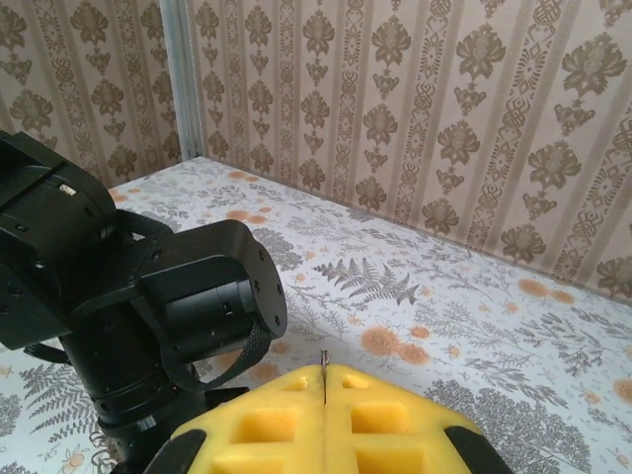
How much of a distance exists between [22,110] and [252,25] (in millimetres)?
444

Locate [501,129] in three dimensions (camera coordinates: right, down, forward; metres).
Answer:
(0.275, -0.161, 0.579)

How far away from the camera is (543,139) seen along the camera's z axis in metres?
0.552

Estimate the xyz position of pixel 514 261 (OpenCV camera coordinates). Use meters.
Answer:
(0.333, 0.042, 0.651)

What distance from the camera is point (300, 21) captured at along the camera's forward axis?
2.267 ft

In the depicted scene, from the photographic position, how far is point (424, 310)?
0.517 meters

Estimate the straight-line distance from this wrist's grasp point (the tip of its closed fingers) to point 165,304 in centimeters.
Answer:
13.2

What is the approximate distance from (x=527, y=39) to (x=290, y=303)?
0.478 metres

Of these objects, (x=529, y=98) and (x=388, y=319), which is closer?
(x=388, y=319)

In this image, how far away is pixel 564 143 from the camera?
1.771 feet

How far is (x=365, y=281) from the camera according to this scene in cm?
56.3

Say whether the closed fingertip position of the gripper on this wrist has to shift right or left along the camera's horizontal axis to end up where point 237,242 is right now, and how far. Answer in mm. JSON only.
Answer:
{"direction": "left", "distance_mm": 43}

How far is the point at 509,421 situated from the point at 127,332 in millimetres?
371

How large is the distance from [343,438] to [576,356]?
1.699 ft

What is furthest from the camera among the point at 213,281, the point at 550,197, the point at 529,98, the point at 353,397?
the point at 550,197

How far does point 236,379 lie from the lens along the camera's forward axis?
414 mm

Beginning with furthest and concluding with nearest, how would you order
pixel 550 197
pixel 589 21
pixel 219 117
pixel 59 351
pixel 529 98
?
pixel 219 117, pixel 550 197, pixel 529 98, pixel 589 21, pixel 59 351

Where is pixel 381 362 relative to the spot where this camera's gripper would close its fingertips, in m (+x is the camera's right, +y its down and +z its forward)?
(0.071, 0.109, 0.349)

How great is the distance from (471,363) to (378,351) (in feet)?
0.353

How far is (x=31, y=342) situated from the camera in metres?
0.183

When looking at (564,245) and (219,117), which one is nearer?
(564,245)

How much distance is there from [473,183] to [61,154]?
77.2cm

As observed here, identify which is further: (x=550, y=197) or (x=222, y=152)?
(x=222, y=152)

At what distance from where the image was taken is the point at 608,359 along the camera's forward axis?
459 millimetres

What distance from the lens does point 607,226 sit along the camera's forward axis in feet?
1.812

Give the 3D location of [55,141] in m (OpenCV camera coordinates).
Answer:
(-0.504, -0.182, 0.730)

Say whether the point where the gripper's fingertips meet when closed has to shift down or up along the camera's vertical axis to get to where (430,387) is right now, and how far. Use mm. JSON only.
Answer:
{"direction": "down", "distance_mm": 128}
